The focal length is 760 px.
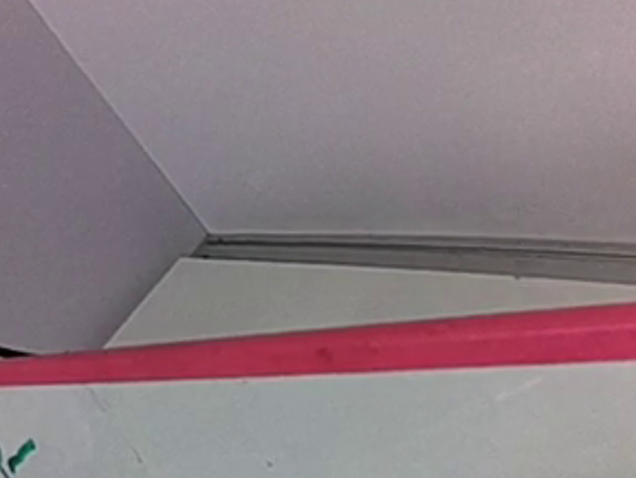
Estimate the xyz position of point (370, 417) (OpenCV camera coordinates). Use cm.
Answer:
(0.8, 2.7, 11.4)

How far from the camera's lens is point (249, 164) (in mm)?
798

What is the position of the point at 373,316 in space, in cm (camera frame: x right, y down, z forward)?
(4.5, 6.3, 61.9)

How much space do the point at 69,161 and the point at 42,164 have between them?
34 millimetres

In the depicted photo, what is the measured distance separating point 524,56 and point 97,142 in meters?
0.544

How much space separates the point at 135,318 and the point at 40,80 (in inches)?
11.76

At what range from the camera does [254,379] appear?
12.7 cm

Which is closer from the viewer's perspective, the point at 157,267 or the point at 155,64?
the point at 155,64

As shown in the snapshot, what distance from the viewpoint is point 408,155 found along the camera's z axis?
64.6 cm

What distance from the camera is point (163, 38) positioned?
0.729 meters

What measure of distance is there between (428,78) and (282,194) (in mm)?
272

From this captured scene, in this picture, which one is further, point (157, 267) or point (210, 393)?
point (157, 267)

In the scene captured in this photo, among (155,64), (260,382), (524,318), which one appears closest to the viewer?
(524,318)

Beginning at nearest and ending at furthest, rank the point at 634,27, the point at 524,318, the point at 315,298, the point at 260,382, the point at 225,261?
1. the point at 524,318
2. the point at 260,382
3. the point at 634,27
4. the point at 315,298
5. the point at 225,261

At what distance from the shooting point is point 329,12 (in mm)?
585

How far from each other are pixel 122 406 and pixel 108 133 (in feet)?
2.542

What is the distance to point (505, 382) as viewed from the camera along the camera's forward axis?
0.098 m

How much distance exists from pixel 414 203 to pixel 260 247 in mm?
230

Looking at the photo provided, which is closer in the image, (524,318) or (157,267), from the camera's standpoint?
(524,318)

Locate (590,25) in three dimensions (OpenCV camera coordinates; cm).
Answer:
(17.2, -14.1, 45.5)

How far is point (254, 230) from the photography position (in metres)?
0.896

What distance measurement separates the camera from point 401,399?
0.109 m

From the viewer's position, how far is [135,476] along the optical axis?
163 mm
